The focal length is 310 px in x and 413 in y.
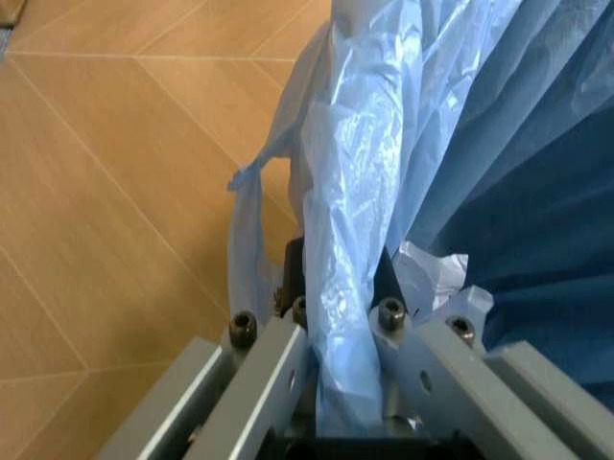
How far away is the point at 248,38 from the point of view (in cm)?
59.2

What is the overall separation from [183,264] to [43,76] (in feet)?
1.174

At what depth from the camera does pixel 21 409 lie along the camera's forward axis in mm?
329

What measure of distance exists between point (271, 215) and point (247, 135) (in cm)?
11.8

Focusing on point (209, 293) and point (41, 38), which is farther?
point (41, 38)

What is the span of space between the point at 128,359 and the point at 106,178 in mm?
205

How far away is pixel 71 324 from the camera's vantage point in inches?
14.36

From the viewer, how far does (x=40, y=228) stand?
40.4 cm

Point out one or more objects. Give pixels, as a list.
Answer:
- bag (355, 212)

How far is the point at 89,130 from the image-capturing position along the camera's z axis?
477 mm

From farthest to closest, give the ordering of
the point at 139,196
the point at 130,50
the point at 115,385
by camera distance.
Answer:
the point at 130,50 → the point at 139,196 → the point at 115,385

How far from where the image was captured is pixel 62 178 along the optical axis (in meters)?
0.437

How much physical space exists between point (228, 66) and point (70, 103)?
25.5cm

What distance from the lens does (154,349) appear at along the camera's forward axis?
0.365 meters

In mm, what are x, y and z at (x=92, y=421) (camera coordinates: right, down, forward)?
(-226, 153, 332)

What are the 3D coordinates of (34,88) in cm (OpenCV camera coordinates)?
(-42.6, -17.0, 49.1)

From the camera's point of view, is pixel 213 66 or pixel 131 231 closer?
pixel 131 231

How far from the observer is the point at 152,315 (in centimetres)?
37.9
